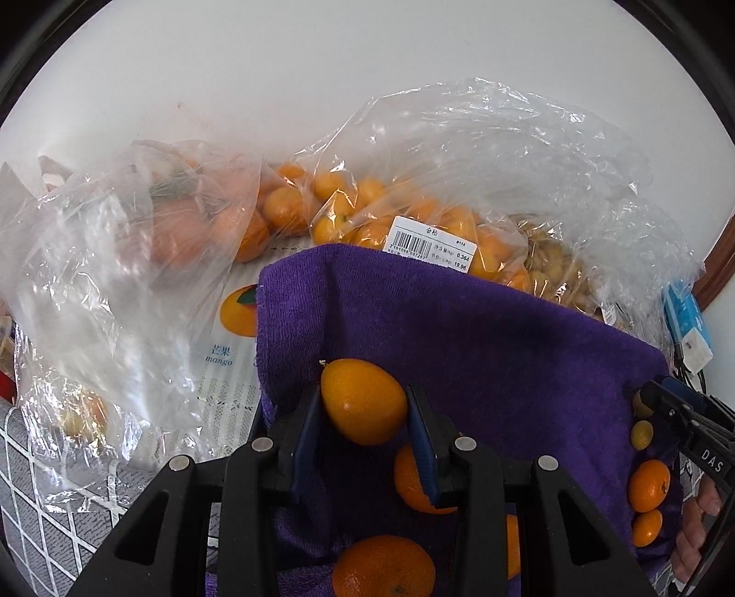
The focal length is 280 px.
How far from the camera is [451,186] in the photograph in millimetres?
182

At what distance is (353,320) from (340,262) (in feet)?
0.101

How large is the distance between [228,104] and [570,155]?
11.97 inches

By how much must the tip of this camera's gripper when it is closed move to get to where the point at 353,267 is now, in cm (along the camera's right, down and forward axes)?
(-0.4, -6.2, 1.5)

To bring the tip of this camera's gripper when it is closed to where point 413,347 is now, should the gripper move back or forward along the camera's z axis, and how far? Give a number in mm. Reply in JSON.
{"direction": "forward", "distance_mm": 21}

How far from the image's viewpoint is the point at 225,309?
0.517 feet

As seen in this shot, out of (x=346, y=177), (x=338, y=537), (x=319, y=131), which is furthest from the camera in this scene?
(x=319, y=131)

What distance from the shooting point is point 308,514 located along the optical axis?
8.9 cm

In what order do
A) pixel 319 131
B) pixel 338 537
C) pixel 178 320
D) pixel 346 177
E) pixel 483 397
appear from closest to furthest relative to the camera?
pixel 338 537 → pixel 178 320 → pixel 483 397 → pixel 346 177 → pixel 319 131

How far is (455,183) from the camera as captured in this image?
0.182m

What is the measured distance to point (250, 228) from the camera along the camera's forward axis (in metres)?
0.164

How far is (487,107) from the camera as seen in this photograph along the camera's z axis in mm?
129

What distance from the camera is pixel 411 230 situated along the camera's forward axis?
0.173m

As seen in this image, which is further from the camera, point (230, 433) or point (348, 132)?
point (348, 132)

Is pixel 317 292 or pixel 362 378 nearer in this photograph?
pixel 362 378

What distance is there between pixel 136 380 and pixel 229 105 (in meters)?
0.236

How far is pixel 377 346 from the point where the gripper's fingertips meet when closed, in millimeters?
28

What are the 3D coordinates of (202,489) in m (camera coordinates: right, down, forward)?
(-0.046, 0.049, 0.061)

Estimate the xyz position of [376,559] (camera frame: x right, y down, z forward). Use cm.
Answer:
(0.5, 8.6, 7.3)

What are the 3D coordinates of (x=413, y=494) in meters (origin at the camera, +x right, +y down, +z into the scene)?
(0.020, 0.070, 0.096)

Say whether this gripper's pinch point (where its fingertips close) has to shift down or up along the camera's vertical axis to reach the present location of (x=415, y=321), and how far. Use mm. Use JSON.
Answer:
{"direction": "up", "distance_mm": 33}

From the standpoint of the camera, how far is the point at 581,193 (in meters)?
0.181

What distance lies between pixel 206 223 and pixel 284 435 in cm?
12.4

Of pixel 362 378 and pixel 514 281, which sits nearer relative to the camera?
pixel 362 378

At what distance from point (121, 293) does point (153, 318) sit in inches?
1.09

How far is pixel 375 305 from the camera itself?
0.492 feet

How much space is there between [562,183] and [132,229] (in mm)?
318
